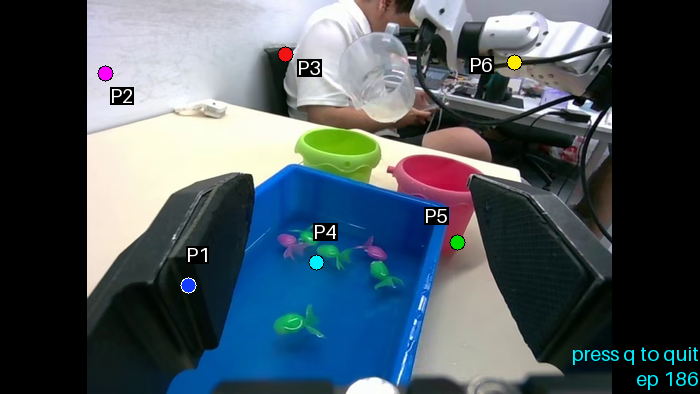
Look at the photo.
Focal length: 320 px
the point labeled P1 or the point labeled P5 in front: point labeled P1
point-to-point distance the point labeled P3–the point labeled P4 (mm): 888
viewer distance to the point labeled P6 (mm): 339
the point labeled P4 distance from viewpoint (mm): 327
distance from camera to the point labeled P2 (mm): 616
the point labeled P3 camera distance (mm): 1025
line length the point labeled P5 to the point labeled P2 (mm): 707
